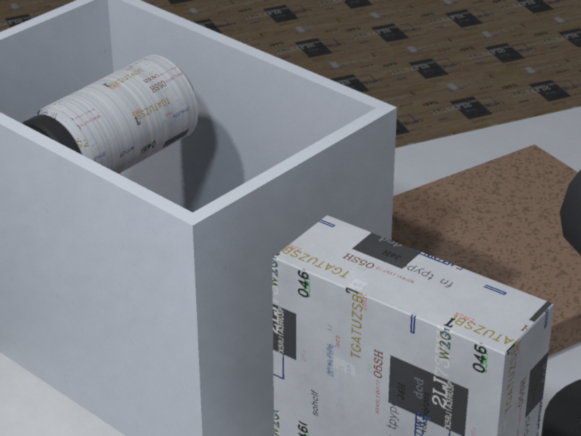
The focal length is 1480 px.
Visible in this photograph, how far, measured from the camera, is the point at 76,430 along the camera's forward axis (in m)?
1.080

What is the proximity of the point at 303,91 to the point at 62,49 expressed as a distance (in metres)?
0.218

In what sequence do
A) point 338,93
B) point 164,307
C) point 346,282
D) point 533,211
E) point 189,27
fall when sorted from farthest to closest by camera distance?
1. point 533,211
2. point 189,27
3. point 338,93
4. point 164,307
5. point 346,282

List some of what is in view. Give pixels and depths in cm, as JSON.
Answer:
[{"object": "jar", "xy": [123, 114], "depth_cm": 105.3}]

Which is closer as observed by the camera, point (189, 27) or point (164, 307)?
point (164, 307)

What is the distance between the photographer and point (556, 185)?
1.302 meters

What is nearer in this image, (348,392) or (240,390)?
(348,392)

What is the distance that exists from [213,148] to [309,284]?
1.000ft

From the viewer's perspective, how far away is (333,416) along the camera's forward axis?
94.0cm

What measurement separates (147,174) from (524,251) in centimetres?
32.3

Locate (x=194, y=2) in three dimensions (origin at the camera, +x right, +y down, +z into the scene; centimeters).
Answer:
(-24.8, -55.9, 383.9)

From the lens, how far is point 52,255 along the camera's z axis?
1.039 meters

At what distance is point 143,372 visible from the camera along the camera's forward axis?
102.1cm

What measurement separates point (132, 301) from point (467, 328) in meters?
0.254

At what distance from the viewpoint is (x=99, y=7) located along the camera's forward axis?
1187mm

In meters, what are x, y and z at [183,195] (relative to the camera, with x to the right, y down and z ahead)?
(-0.089, -0.019, 1.232)

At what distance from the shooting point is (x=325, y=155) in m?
0.988

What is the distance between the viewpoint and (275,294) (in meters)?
0.920
